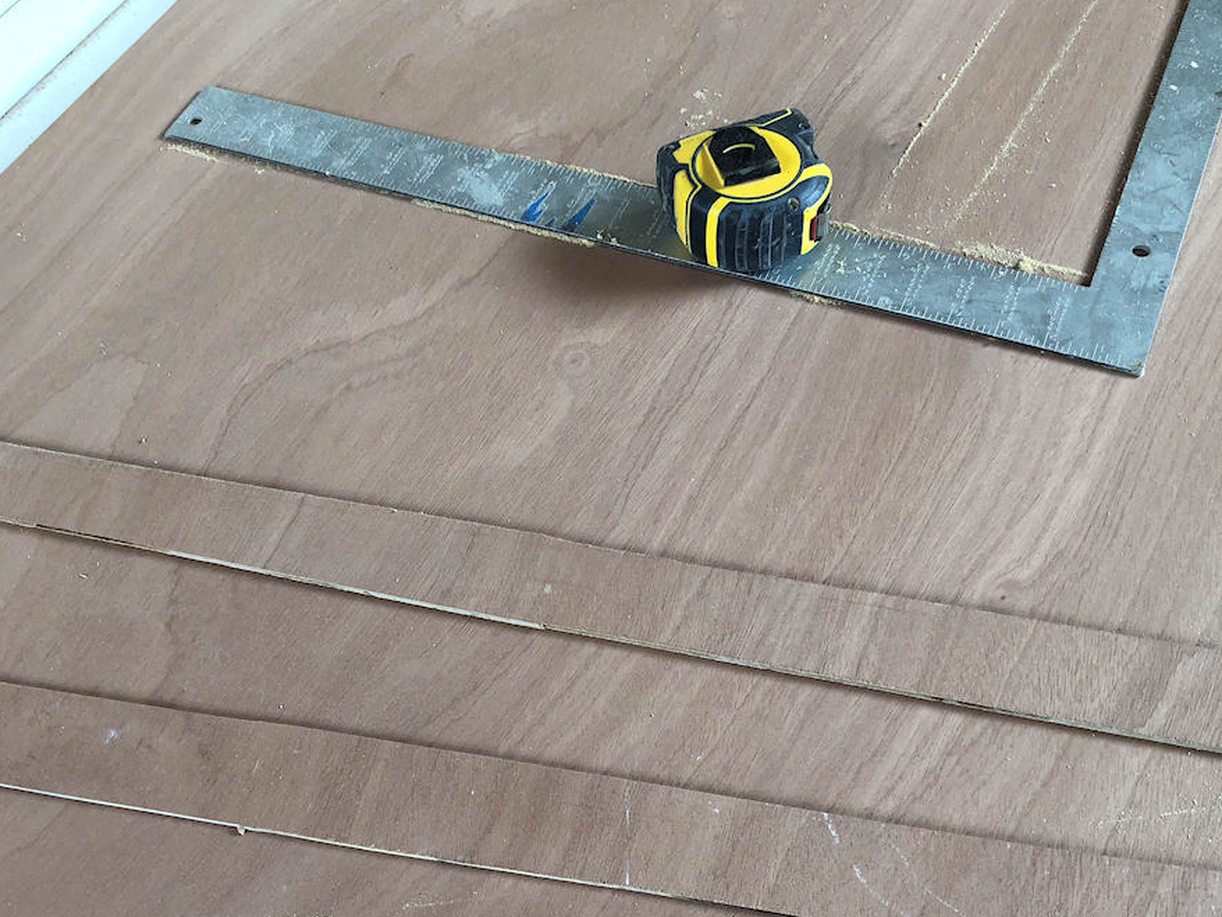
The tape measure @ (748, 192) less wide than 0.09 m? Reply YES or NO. YES
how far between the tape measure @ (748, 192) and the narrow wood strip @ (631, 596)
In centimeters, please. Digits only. 18.1
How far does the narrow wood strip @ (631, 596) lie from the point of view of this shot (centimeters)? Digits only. 63.2
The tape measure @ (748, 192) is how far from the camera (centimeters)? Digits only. 68.5
